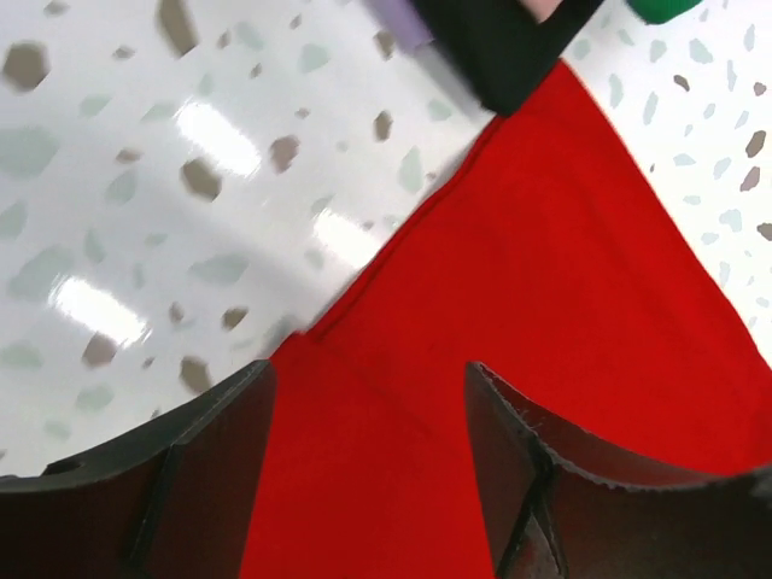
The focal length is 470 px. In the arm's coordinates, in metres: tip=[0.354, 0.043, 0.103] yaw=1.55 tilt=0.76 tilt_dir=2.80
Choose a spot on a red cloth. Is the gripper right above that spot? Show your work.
Red cloth: pixel (545, 268)
Where the gripper would land: (322, 318)
Error right in the picture: about 0.130 m
Error up in the picture: about 0.023 m
Picture right, in the arm's axes = (cos(yaw), sin(yaw)) = (cos(1.55), sin(1.55)) = (0.021, 1.000)
Picture up, in the arm's axes = (-sin(yaw), cos(yaw)) = (-1.000, 0.021)
Move = error right * picture right + error up * picture up = 0.130 * (0.021, 1.000) + 0.023 * (-1.000, 0.021) = (-0.020, 0.130) m
Target = tip + move = (0.354, 0.043) + (-0.020, 0.130) = (0.334, 0.173) m
Length of the move = sqrt((-0.020)^2 + 0.130^2) = 0.132 m
Lined up (within 0.02 m)? 0.132 >= 0.02, so no
